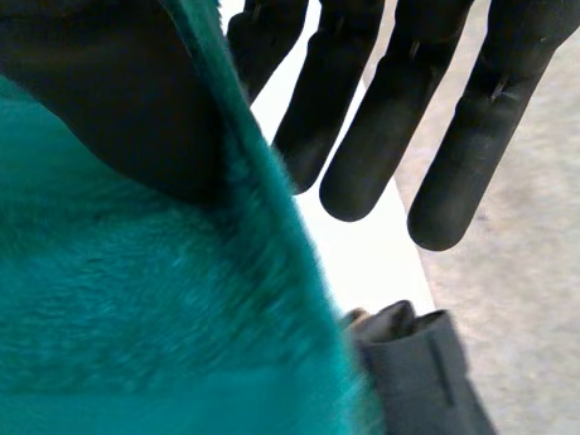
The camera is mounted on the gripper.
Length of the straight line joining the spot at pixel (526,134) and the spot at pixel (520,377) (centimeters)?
roughly 34.3 cm

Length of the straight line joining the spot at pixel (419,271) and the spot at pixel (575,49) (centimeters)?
roughly 34.8 cm

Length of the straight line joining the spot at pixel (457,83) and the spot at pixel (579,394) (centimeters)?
roughly 45.0 cm

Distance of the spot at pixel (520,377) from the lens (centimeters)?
About 70.3 cm from the camera.

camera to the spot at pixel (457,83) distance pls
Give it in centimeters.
The spot at pixel (457,83) sits about 66.7 cm away.

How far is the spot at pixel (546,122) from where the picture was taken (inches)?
24.4 in, roughly.

